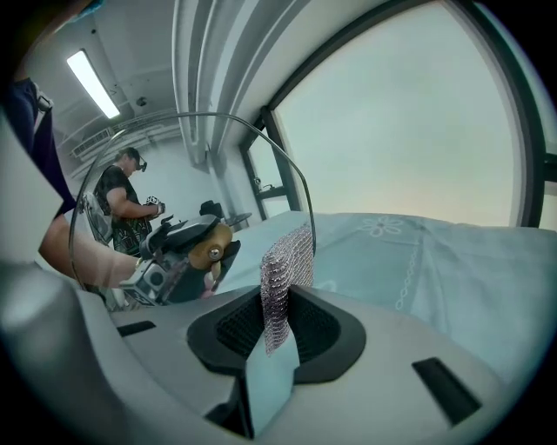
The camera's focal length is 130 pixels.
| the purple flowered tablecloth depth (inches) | Not found. |
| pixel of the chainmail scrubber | (x=285, y=279) |
